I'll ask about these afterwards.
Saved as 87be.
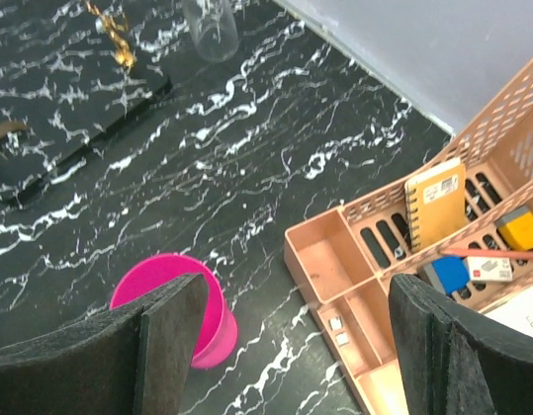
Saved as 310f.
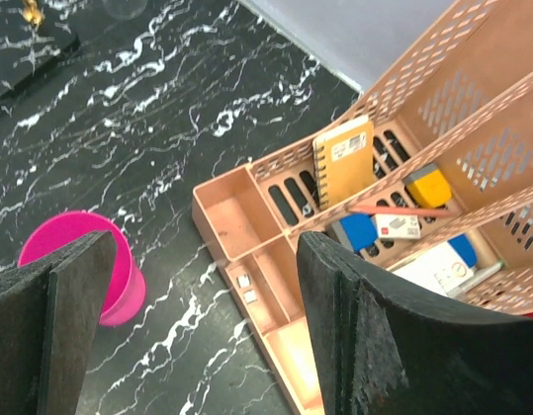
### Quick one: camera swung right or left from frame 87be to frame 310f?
right

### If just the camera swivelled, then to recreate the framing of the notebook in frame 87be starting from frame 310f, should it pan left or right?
left

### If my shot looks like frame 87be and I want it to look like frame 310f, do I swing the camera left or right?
right

